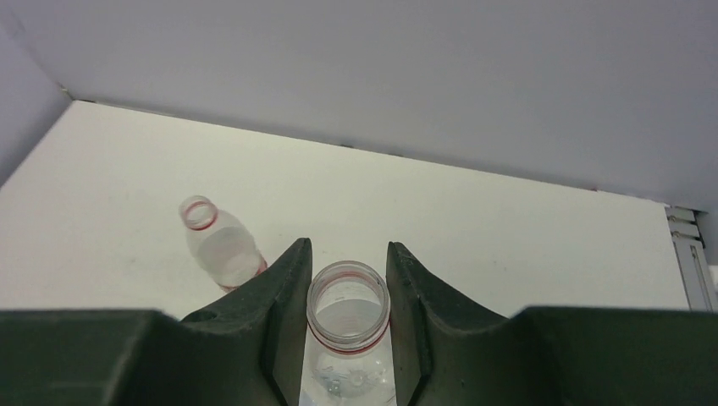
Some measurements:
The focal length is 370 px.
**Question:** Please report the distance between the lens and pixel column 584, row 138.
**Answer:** about 53.8 centimeters

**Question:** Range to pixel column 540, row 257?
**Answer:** about 55.9 centimeters

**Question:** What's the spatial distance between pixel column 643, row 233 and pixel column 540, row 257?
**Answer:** about 18.3 centimeters

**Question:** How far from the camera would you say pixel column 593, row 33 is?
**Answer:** about 40.6 centimeters

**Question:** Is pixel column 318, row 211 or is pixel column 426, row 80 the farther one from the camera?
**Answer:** pixel column 318, row 211

